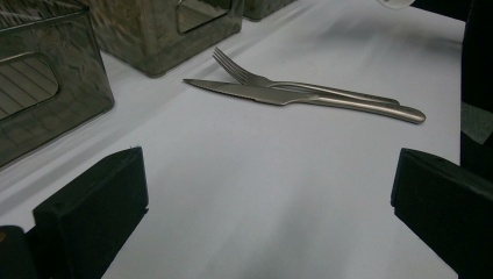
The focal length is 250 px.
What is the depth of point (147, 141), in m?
0.189
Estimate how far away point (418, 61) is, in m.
0.327
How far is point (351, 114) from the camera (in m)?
0.237
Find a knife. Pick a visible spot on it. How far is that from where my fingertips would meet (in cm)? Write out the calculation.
Where the fingertips would meet: at (269, 153), depth ≈ 11.2 cm
Knife: at (279, 97), depth ≈ 23.5 cm
Forward = object depth - fingertip depth = 23.5 - 11.2 = 12.3 cm
Right of the fingertips ≈ 2.1 cm
Down from the fingertips ≈ -4.6 cm
Total distance = √(forward² + right² + down²) = √(12.3² + 2.1² + (-4.6)²) = 13.3 cm
